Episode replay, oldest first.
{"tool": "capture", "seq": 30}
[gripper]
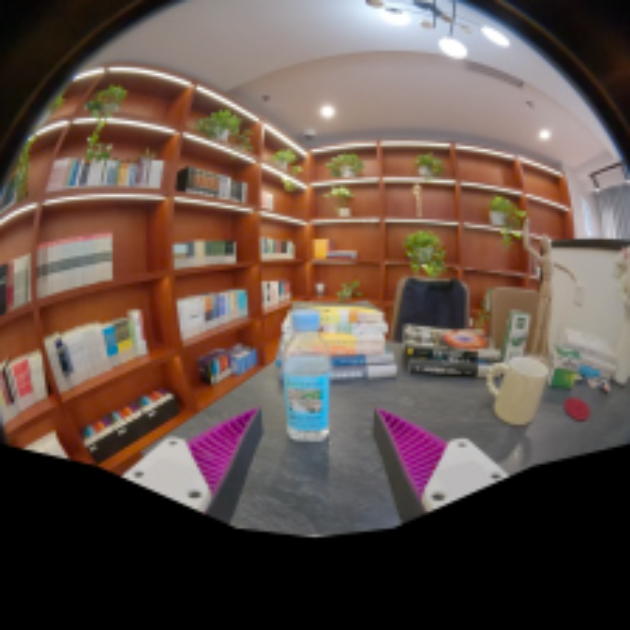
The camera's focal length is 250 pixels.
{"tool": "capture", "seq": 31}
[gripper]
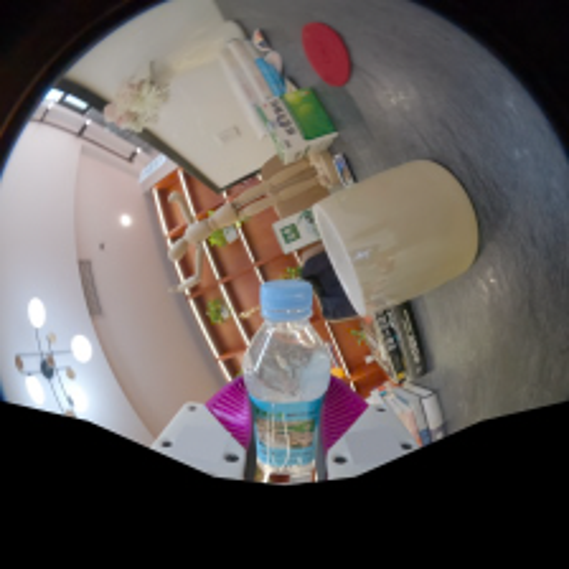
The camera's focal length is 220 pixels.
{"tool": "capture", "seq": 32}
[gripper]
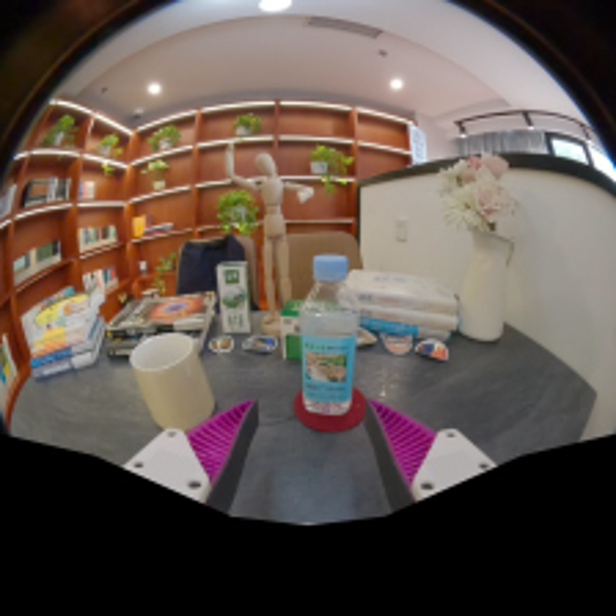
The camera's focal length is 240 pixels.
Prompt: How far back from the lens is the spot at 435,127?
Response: around 1857mm

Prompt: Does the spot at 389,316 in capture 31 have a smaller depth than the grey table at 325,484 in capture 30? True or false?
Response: false

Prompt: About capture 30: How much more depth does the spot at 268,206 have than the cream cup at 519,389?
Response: around 1818mm

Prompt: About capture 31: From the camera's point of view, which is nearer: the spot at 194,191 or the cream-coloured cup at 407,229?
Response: the cream-coloured cup at 407,229

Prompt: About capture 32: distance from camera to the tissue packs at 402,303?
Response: around 403mm

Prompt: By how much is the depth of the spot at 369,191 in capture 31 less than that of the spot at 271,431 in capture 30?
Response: 198mm

